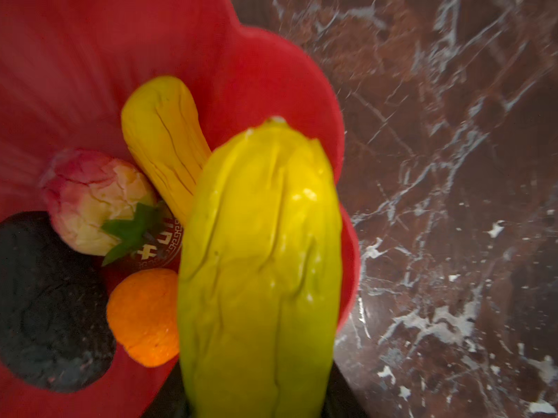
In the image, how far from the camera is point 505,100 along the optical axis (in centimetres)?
20.0

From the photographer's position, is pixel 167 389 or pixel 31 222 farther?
pixel 31 222

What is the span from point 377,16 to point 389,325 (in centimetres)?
21.6

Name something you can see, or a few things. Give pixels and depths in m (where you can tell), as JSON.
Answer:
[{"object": "yellow-green mango", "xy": [257, 271]}, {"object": "gold emblem", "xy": [159, 249], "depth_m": 0.147}, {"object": "dark avocado", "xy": [43, 307], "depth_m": 0.101}]

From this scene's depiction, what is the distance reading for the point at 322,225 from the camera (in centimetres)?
6.2

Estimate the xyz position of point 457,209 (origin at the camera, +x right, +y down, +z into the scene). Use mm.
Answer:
(138, 0, 199)

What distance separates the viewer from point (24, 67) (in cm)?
11.3

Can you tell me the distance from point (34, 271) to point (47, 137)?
0.080 meters

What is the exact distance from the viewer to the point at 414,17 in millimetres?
181

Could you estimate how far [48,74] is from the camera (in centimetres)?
12.0

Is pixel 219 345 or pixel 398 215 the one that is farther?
pixel 398 215

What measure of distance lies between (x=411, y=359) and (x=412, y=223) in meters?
0.103

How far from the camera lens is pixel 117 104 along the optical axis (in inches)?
5.54

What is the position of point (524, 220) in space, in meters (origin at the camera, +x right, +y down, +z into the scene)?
(0.199, 0.009, 0.211)

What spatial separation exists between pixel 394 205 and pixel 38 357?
0.745 feet

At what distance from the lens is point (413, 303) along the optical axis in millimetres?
197

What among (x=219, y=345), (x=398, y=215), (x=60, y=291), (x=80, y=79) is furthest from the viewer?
(x=398, y=215)

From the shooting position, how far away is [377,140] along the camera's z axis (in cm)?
18.1
